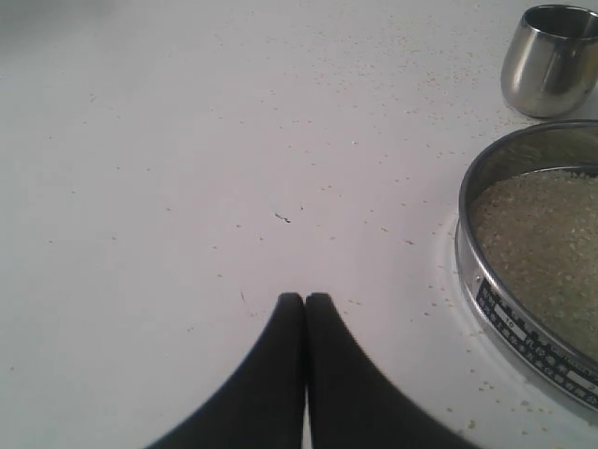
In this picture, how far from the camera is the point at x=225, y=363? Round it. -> 0.25 m
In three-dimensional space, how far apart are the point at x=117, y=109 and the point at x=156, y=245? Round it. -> 0.19 m
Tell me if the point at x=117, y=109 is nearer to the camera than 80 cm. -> Yes
